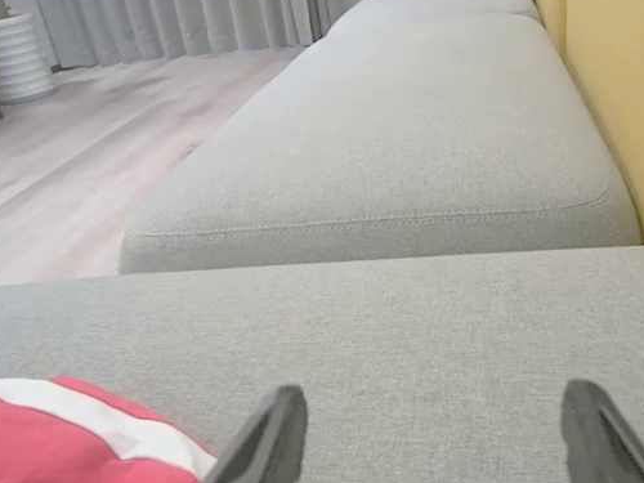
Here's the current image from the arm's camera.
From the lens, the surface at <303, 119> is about 87.8 cm away.
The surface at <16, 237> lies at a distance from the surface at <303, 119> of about 119.3 cm.
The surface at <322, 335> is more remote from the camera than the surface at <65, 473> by 14.3 cm.
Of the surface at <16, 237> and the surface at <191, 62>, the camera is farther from the surface at <191, 62>.
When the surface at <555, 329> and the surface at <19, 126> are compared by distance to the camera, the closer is the surface at <555, 329>.
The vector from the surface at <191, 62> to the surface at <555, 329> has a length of 379.5 cm.
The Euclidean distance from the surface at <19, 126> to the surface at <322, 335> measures 297.6 cm.
